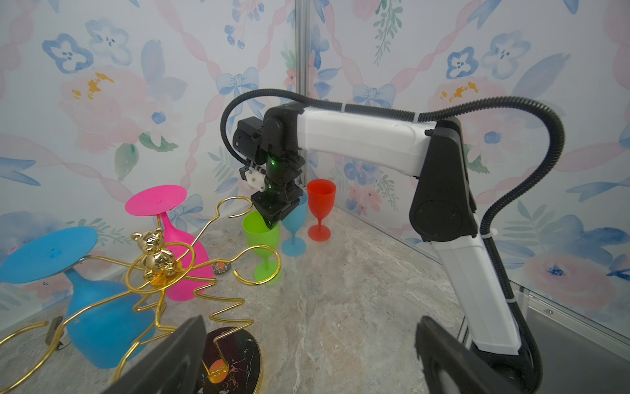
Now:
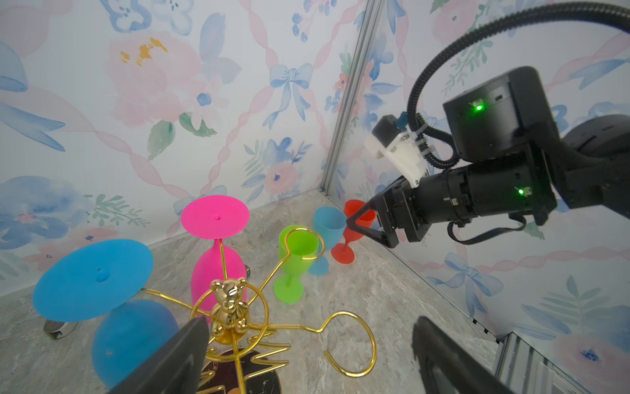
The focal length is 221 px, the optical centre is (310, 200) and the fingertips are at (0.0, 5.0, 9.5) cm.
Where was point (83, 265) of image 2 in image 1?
[41, 248]
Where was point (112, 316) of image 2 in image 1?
[75, 289]
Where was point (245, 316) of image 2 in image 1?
[171, 261]
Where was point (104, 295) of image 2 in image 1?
[56, 263]
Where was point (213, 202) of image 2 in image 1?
[156, 191]
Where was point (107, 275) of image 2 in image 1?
[59, 252]
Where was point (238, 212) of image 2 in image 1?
[176, 193]
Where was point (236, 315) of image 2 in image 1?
[163, 261]
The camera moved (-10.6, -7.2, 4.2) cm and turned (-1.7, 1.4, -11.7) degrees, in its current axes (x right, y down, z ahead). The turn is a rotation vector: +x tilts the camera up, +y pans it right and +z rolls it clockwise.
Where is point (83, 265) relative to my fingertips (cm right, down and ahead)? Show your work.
Same point in image 1: (41, 248)
Lens distortion: small
Without the rotation = (41, 248) rotated by (1.7, -1.4, 11.7) degrees = (24, 185)
Disparity in y = 185 - 265 = -80 px
Pixels from centre = 185 - 200 = -15 px
Depth = (focal length * move down - pixels from centre * move ahead) / disparity = (221 * (-7.2) - (-15) * 4.2) / (-80) = (-1591.2 - (-63)) / (-80) = -1528.2 / (-80) = 19.1 cm
Right of the camera: about -19.7 cm
Down from the camera: about 5.2 cm
Offset = (right, down, depth) - fingertips = (-19.7, 5.2, 19.1) - (0.0, 5.0, 9.5) = (-19.7, 0.2, 9.6) cm
Would closing now pinch that exact spot? no
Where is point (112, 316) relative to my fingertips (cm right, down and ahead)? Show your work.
Same point in image 1: (75, 289)
Lens distortion: small
Without the rotation = (75, 289) rotated by (1.7, -1.4, 11.7) degrees = (52, 233)
Disparity in y = 233 - 316 = -83 px
Pixels from centre = 233 - 200 = 33 px
Depth = (focal length * move down - pixels from centre * move ahead) / disparity = (221 * (-7.2) - 33 * 4.2) / (-83) = (-1591.2 - 138.6) / (-83) = -1729.8 / (-83) = 20.8 cm
Right of the camera: about -18.7 cm
Down from the camera: about 10.2 cm
Offset = (right, down, depth) - fingertips = (-18.7, 10.2, 20.8) - (0.0, 5.0, 9.5) = (-18.7, 5.2, 11.3) cm
Would closing now pinch that exact spot? no
